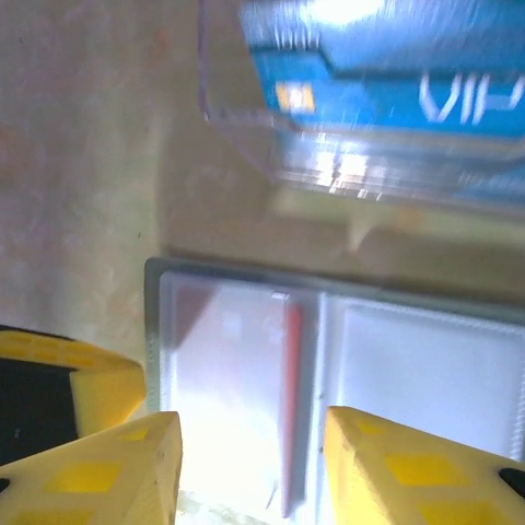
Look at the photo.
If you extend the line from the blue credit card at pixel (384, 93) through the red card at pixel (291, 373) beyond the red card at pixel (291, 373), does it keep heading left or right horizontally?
Left.
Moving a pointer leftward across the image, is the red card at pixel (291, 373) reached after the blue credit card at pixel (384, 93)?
Yes.
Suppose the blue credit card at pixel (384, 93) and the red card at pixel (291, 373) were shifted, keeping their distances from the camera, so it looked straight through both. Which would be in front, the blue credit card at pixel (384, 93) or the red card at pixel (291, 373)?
The blue credit card.
